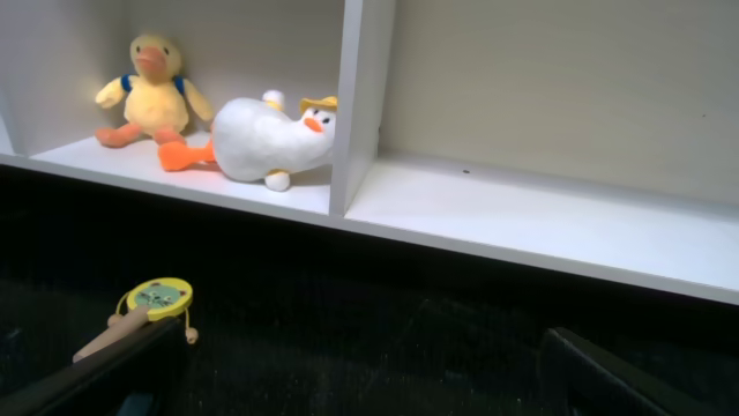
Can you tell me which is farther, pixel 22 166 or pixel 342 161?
pixel 22 166

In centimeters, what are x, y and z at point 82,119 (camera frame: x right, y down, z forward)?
(-31.9, -10.3, 41.9)

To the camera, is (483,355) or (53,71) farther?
(53,71)

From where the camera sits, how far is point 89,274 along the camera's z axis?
0.347 metres

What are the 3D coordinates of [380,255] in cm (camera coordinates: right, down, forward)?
(1.4, 4.9, 42.3)

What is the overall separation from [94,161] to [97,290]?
5.22 inches

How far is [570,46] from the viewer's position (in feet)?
1.349

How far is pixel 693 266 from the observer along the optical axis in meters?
0.314

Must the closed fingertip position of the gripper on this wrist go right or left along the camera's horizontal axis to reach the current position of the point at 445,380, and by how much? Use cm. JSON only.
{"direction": "right", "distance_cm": 5.9}

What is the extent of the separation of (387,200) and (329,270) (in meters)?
0.097

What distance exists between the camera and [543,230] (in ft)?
1.114

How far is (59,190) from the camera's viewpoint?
1.562 feet

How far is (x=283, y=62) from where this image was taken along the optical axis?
0.456 meters

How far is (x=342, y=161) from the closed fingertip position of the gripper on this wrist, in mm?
210

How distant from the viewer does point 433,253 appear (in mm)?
438

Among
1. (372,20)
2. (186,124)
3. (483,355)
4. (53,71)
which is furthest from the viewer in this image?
(186,124)

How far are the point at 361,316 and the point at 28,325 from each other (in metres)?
0.262

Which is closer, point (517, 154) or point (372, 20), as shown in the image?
point (372, 20)

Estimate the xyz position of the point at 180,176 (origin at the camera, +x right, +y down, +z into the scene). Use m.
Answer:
(-0.178, -0.034, 0.359)

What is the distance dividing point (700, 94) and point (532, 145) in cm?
17.6

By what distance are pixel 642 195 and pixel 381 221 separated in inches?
13.38

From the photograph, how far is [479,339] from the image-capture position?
13.00 inches

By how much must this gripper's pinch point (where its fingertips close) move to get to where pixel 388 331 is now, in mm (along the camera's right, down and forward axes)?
(18, 73, 227)

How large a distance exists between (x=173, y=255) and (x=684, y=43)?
1.886 feet

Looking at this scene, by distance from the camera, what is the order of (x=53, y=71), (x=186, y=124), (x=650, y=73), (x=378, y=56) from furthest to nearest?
(x=186, y=124) → (x=650, y=73) → (x=53, y=71) → (x=378, y=56)

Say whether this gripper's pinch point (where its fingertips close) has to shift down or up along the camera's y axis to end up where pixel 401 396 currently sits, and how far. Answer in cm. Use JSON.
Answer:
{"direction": "down", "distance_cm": 10.3}

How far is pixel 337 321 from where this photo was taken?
1.081 ft
